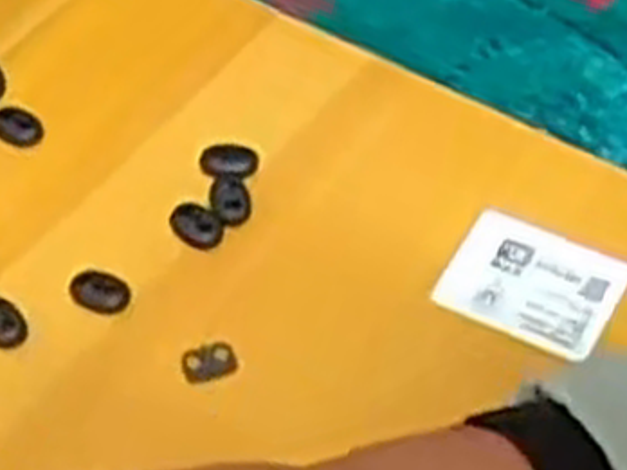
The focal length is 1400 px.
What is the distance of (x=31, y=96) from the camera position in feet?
1.835

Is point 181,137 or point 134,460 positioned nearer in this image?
point 134,460

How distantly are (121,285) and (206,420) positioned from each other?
63 millimetres

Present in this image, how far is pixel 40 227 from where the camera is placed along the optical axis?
1.692ft

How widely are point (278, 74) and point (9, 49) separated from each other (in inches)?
4.37

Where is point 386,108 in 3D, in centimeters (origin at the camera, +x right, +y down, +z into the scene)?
(2.9, -4.9, 55.3)

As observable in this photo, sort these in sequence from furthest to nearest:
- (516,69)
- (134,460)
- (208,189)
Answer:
(516,69) → (208,189) → (134,460)

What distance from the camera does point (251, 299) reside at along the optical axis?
1.626 ft

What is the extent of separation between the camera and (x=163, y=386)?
18.53 inches

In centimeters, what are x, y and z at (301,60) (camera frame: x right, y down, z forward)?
(-0.5, -6.9, 56.6)

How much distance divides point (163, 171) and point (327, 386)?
0.111 meters

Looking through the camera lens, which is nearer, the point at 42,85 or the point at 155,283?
the point at 155,283

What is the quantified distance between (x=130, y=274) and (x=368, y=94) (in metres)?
0.124

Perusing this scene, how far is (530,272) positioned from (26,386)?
0.595 ft

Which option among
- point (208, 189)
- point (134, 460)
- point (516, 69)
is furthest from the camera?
point (516, 69)

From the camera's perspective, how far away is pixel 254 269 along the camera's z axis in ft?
1.659

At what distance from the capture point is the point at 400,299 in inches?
19.68

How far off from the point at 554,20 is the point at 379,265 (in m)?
0.469

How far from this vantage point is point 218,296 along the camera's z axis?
497 millimetres

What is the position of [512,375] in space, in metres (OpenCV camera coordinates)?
(0.068, 0.048, 0.475)

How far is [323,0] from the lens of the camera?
3.071 ft

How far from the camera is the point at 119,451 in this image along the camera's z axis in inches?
18.01

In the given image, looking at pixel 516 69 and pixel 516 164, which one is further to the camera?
pixel 516 69
